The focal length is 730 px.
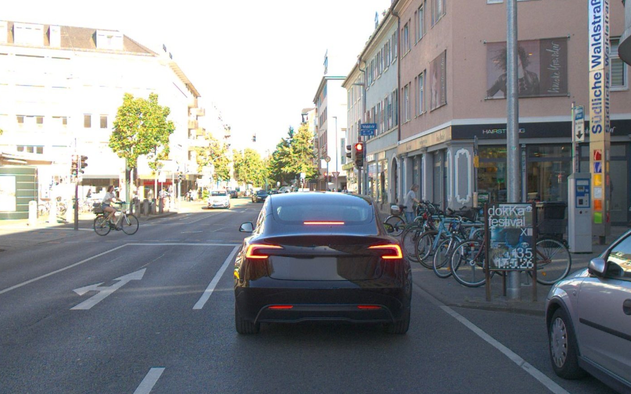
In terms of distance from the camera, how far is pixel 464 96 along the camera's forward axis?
1124 inches

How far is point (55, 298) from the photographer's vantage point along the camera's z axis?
10.2 m

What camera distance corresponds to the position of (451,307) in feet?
30.5

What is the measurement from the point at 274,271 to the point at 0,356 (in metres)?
2.59

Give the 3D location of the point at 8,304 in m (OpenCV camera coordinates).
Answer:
(-4.16, 1.39, 9.83)

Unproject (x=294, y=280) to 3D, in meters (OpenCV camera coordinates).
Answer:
(-0.20, 0.75, 6.93)

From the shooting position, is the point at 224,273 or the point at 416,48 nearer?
the point at 224,273

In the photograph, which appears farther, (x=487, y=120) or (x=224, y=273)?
(x=487, y=120)

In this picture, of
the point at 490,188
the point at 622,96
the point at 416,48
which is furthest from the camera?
the point at 416,48

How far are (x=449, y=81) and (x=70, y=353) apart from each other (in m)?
24.5

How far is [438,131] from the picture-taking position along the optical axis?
102 ft

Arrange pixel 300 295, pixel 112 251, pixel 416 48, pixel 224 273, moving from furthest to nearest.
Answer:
pixel 416 48, pixel 112 251, pixel 224 273, pixel 300 295

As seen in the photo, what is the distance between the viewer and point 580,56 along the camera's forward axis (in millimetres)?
27183

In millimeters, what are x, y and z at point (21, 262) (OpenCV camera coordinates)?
(-6663, 1406, 16442)

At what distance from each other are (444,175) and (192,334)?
24.9 meters

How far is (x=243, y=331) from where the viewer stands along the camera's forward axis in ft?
25.1

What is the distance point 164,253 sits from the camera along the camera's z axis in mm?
17347

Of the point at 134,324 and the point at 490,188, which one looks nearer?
the point at 134,324

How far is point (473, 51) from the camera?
93.2 ft

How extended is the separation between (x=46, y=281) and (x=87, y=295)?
2.41 m

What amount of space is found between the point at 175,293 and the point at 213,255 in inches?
244

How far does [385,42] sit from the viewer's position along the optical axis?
46.3m

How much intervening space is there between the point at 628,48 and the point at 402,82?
1099 inches
